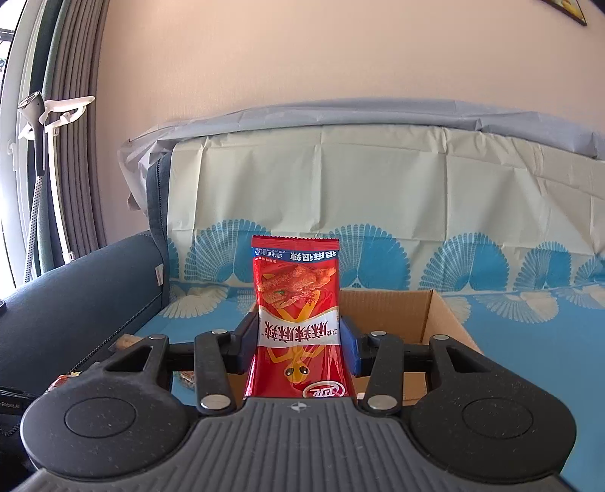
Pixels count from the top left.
what depth is pixel (x=265, y=300) at
[inches] No need to be exact.
6 in.

what depth is pixel (x=289, y=176) at
[inches] No need to be exact.
26 in.

what depth is pixel (x=116, y=252) at
[inches] No need to be exact.
22 in.

what depth is pixel (x=140, y=111) at
[inches] No need to be exact.
32 in.

what depth is pixel (x=349, y=219) at
[inches] No need to be exact.
25 in.

what depth is pixel (x=427, y=153) at
[inches] No need to be exact.
24 in.

